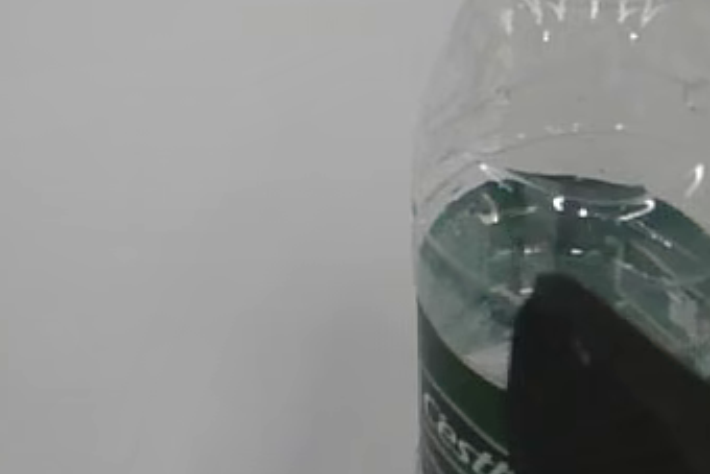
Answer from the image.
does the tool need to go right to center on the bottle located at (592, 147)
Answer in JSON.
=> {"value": true}
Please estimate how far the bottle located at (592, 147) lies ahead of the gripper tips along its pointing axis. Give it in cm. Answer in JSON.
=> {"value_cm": 4.3}
